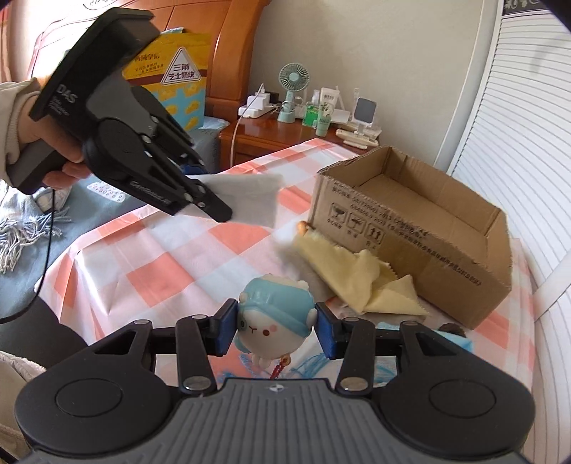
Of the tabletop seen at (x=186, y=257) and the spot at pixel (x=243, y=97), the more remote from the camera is the spot at pixel (x=243, y=97).
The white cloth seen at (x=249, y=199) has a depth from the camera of 21.7 cm.
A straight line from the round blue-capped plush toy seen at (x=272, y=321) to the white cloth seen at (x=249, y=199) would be 12.1 cm long.
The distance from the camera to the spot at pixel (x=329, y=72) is 86.2 cm.
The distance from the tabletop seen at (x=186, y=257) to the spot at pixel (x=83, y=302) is 14.5 cm.
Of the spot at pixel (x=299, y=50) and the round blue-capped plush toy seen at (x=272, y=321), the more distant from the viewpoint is the spot at pixel (x=299, y=50).
